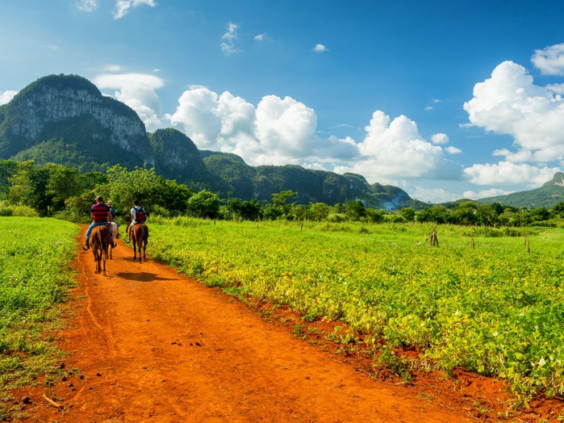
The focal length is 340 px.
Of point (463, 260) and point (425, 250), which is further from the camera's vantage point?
point (425, 250)

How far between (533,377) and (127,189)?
45.5 meters

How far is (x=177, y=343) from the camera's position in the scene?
6518mm

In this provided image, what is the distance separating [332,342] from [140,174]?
1722 inches

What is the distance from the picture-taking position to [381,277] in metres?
10.6

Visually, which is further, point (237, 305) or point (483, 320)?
point (237, 305)

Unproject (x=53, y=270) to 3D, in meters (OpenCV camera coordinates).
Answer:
(-8.00, 2.06, 11.32)

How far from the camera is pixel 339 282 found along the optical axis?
9.71m

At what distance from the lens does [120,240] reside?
23937 mm

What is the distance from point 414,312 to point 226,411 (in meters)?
4.60

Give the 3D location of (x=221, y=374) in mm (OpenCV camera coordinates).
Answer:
(-981, 2630, 5362)

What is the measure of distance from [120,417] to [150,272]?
9787 millimetres

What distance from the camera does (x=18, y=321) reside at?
6.65m

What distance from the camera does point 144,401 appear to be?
4455mm

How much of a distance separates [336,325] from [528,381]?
12.0ft

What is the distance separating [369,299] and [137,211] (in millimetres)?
12355

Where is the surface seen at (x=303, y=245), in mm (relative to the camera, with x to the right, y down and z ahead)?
(1278, 2094, 20503)

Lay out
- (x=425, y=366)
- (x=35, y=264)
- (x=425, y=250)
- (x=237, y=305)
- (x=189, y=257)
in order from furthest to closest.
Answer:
(x=425, y=250)
(x=189, y=257)
(x=35, y=264)
(x=237, y=305)
(x=425, y=366)

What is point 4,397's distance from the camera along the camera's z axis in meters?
4.25

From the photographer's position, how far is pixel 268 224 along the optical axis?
46620 mm

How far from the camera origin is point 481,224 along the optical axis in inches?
3211

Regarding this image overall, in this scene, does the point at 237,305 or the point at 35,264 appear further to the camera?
the point at 35,264

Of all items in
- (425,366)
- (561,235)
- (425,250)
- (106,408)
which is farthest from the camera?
(561,235)
